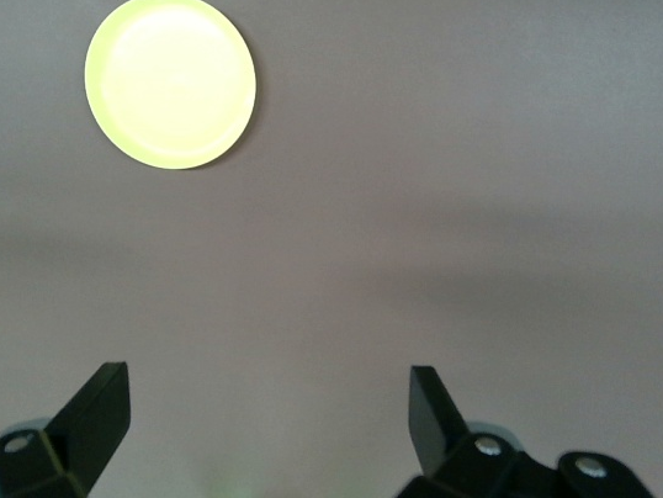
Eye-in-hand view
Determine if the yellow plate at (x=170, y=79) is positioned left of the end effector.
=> yes
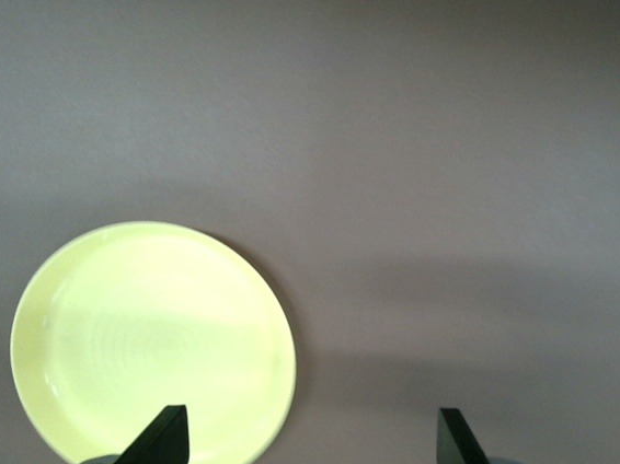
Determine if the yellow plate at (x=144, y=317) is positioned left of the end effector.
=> yes
